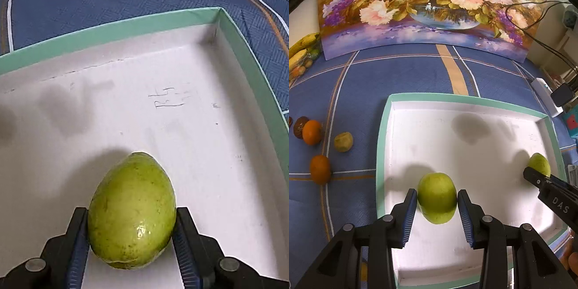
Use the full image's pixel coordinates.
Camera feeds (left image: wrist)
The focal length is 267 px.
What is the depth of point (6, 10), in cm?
20.1
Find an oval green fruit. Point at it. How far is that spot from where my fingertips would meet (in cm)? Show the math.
Where the fingertips would meet: at (130, 219), depth: about 12.9 cm
Oval green fruit: at (131, 211), depth: about 9.6 cm
Ahead = object depth - fingertip depth = 9.6 - 12.9 = -3.3 cm
Right of the fingertips: about 0.0 cm
Down from the fingertips: about -1.2 cm
Straight-line distance = sqrt(ahead^2 + right^2 + down^2) = sqrt((-3.3)^2 + 0.0^2 + (-1.2)^2) = 3.5 cm
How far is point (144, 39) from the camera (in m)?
0.16
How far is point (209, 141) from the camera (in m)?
0.14
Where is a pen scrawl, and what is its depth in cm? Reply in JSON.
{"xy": [168, 100], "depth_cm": 15.5}
